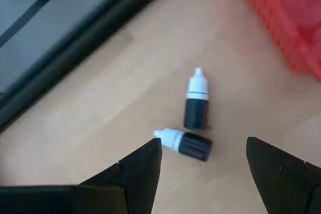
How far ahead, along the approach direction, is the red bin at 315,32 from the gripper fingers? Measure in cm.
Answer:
~5.6 centimetres
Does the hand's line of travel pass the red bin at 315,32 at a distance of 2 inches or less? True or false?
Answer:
false
